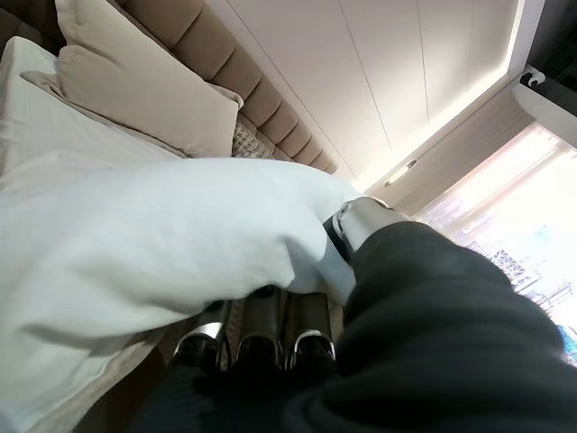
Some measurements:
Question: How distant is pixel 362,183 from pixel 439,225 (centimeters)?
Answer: 99.5 cm

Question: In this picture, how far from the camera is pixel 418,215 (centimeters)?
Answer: 327.8 cm

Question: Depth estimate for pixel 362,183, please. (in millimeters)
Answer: 3032 mm

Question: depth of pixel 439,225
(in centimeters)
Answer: 312.4 cm

